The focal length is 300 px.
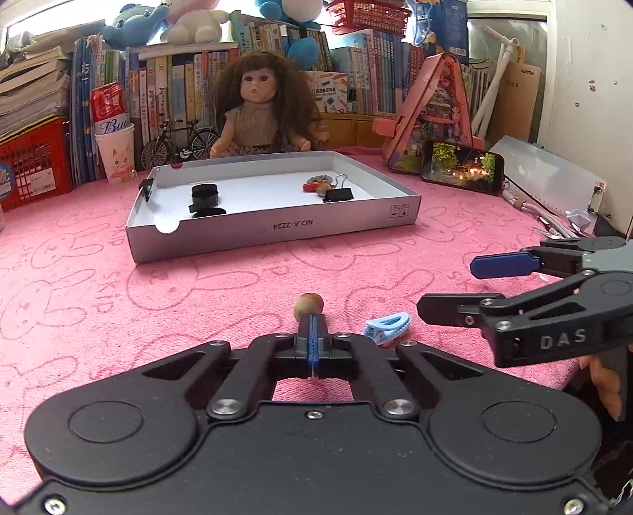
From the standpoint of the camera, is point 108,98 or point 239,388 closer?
point 239,388

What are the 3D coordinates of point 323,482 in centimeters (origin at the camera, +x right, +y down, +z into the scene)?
(0.1, 4.0, 3.9)

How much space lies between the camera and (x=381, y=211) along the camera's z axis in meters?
0.300

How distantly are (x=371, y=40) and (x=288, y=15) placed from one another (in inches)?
8.19

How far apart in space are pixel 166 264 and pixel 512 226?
0.429m

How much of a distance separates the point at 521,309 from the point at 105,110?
22.45 inches

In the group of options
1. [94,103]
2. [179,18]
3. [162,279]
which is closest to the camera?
[162,279]

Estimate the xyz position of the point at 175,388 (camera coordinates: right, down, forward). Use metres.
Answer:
(-0.035, 0.035, 0.063)

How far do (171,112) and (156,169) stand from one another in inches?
7.88

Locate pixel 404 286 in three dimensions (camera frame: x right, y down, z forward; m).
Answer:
(0.071, 0.029, 0.227)

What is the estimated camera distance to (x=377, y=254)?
0.267m

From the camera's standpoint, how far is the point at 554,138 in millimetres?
534

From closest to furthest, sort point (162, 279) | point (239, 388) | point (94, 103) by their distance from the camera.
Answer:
point (239, 388) → point (162, 279) → point (94, 103)

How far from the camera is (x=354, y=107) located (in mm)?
634

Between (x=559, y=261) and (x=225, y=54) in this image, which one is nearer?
(x=559, y=261)

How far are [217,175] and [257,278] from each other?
269 mm

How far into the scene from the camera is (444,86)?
44.6cm

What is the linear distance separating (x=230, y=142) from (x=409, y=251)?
1.263 ft

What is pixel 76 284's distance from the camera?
0.193 metres

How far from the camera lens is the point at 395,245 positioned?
0.934ft

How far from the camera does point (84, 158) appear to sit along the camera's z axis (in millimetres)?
425

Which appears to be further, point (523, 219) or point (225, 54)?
point (225, 54)

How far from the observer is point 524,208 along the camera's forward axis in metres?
0.411
